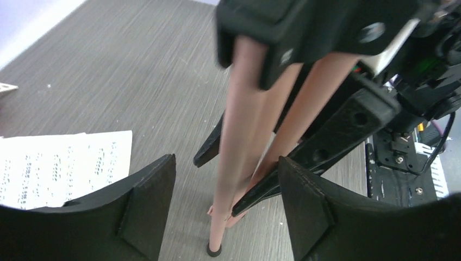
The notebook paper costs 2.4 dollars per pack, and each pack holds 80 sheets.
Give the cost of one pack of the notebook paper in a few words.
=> 2.4 dollars
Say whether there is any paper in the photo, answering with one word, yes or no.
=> Yes
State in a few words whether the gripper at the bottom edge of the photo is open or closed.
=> It is open.
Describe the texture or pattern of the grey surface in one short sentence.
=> The grey surface has a streaky, wood-like grain.
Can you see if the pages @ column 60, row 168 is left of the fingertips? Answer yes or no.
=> yes
